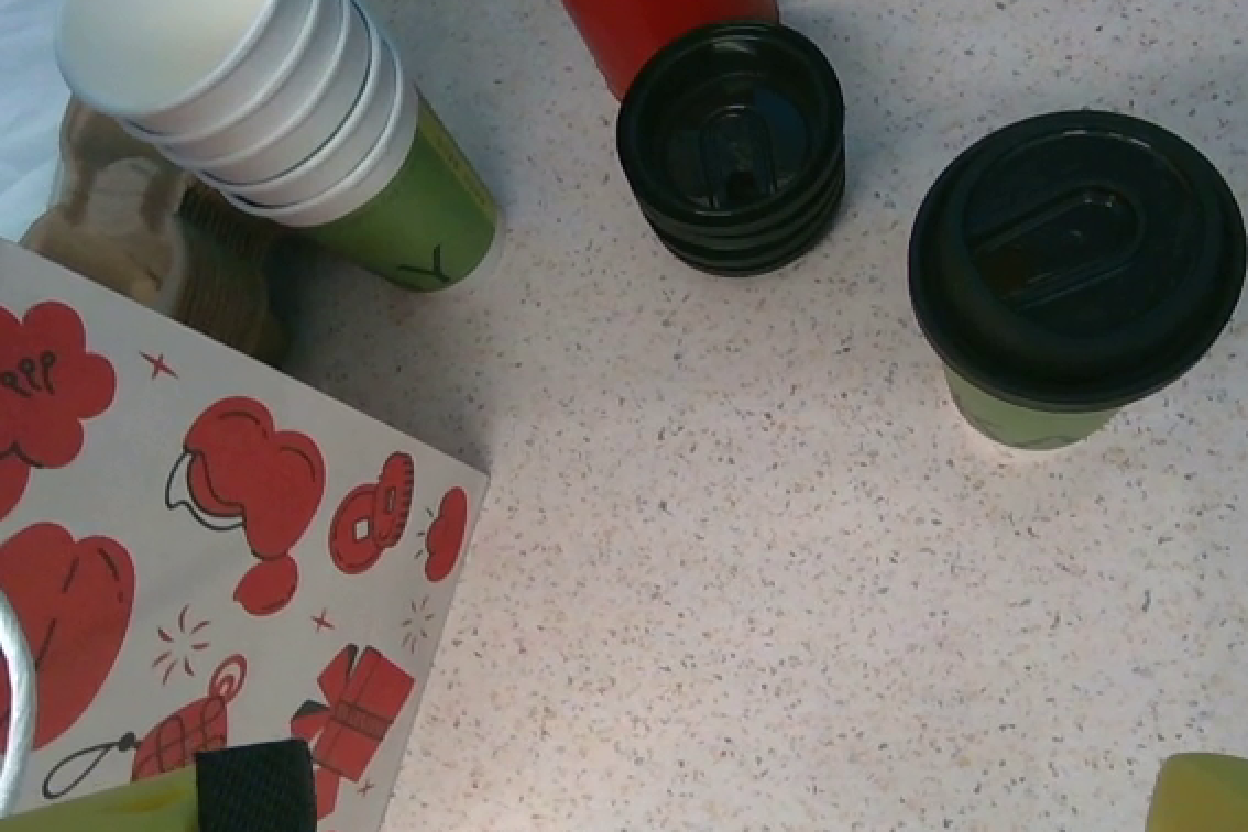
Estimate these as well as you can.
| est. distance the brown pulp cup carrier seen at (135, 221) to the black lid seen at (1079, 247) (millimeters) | 379 |
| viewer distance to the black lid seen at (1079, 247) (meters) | 0.23 |
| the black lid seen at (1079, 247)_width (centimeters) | 9 |
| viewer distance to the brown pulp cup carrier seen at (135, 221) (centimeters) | 37 |
